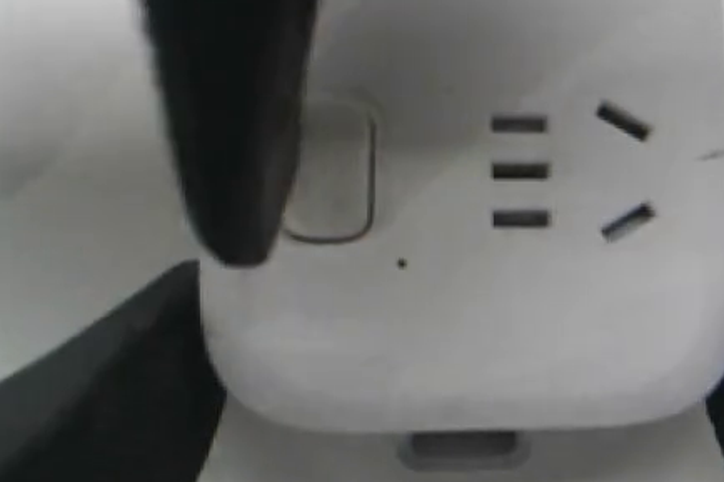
How far laterally do the gripper fingers have to travel to be aligned with the end switch located at [342, 179]? Tell me briefly.
Answer:
1.7 cm left, more or less.
Along the hand's up/down axis, how far is the end switch located at [342, 179] from the gripper's pointing line? Tell me briefly.
Answer:
Looks like 3.2 cm up.
